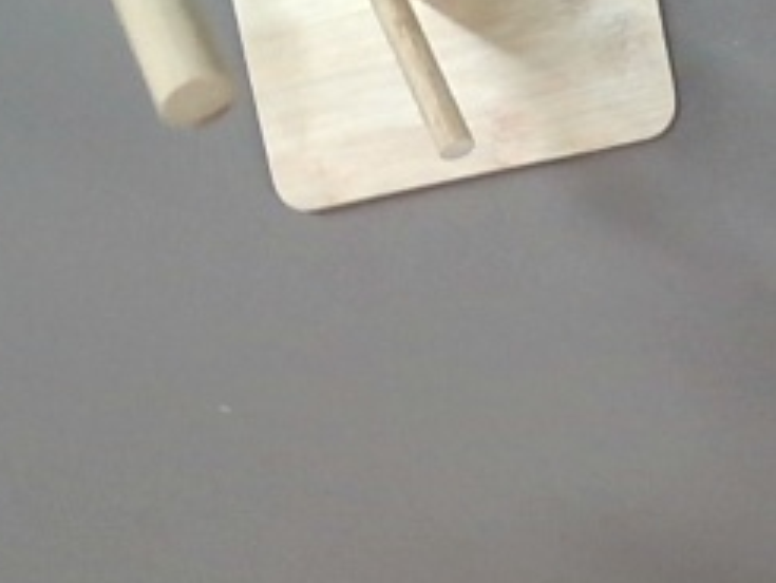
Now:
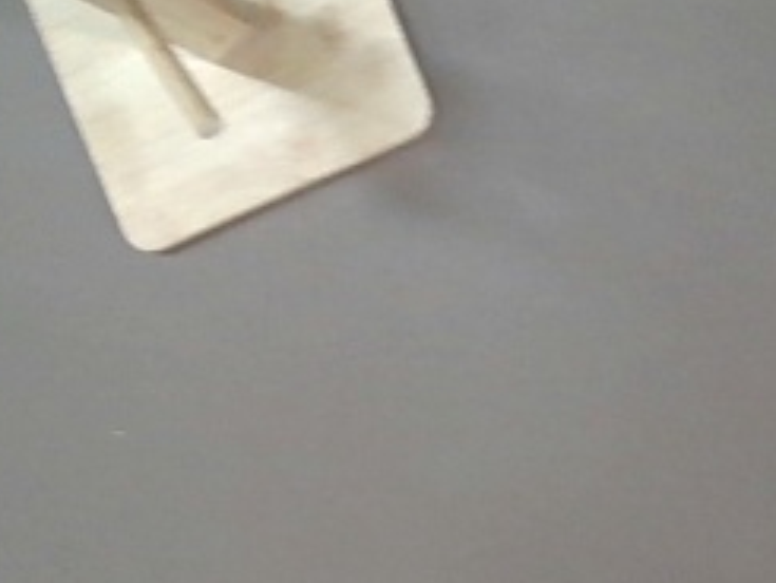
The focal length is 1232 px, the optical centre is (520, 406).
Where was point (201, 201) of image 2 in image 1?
[373, 162]
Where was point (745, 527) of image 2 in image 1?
out of view
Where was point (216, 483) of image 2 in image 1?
[328, 489]
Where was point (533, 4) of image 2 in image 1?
out of view
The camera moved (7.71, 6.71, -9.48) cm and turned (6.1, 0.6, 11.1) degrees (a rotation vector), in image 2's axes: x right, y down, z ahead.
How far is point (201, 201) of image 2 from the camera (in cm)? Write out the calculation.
In image 1: (373, 162)
Lens distortion: small
With the camera's turn undone = (373, 162) rotated by (-6.1, -0.6, -11.1) degrees = (331, 328)
Parallax in x = 331 − 201 = 130 px
Pixels from centre = 331 − 520 = -189 px
Depth = (focal length × move right − pixels from centre × move ahead) / parallax = (1232 × 7.71 − (-189) × (-9.48)) / 130 = (9498.72 − 1791.72) / 130 = 7707 / 130 = 59.3 cm
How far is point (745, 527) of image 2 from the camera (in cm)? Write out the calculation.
In image 1: out of view, so can't triangulate
Estimated depth ≈ 57.3 cm
